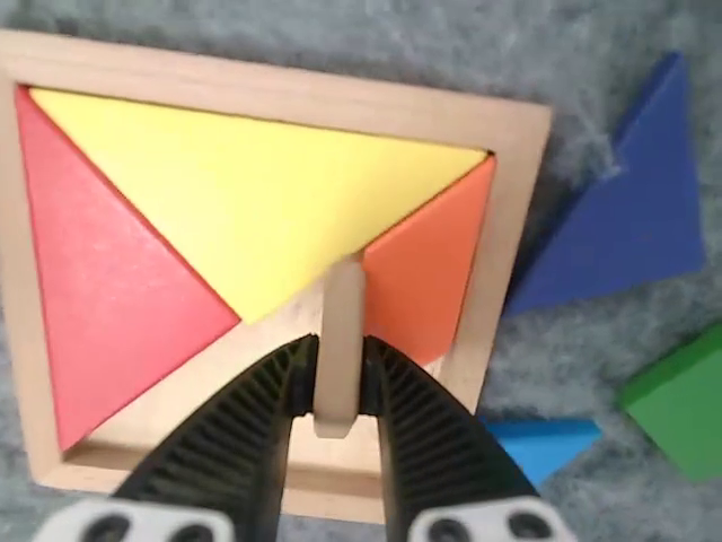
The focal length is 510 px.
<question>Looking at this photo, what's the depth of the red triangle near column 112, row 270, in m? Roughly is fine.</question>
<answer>0.13 m</answer>
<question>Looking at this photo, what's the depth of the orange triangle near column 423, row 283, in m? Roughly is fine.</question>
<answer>0.12 m</answer>
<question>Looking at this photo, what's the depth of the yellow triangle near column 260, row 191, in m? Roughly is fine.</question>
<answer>0.12 m</answer>
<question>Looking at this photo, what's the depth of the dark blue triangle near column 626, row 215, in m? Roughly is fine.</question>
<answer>0.12 m</answer>
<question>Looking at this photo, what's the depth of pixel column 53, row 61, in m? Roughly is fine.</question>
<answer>0.11 m</answer>
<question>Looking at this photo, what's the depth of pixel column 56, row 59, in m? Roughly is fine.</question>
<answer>0.11 m</answer>
